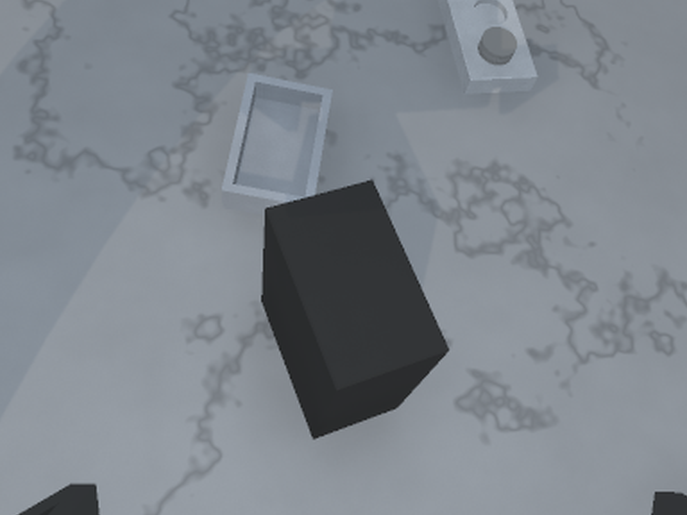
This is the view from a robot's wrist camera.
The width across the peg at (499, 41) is 20mm.
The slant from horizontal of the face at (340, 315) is 0°.
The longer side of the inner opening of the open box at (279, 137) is 61mm.
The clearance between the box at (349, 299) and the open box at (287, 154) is 32mm.
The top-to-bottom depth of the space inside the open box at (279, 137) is 12mm.
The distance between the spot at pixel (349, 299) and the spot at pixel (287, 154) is 141mm.
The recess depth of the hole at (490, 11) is 4mm.
